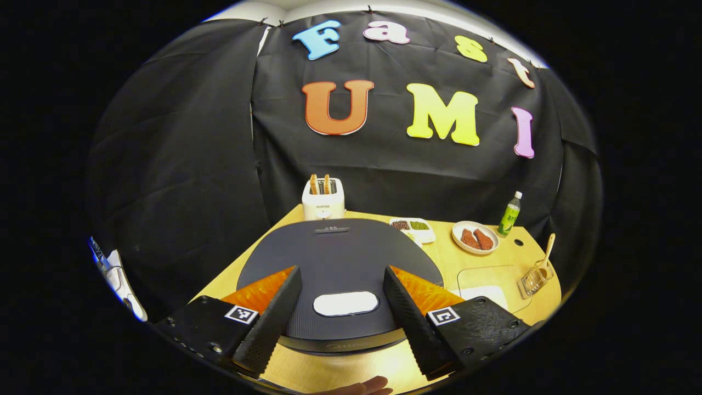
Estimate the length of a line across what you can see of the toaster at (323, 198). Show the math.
True size ≈ 11.4 cm
Opposite edges: (301, 200), (343, 197)
Apparent size = sqrt((343 - 301)^2 + (200 - 197)^2) = 42 px
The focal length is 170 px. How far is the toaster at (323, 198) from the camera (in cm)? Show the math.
Distance from the camera = focal length * true size / apparent size = 170 * 11.4 / 42 = 46.1 cm
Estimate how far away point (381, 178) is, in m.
0.734
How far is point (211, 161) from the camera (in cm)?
54.9
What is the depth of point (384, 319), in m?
0.112
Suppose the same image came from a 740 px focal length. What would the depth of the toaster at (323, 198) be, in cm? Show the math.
Distance from the camera = focal length * true size / apparent size = 740 * 11.4 / 42 = 200.9 cm
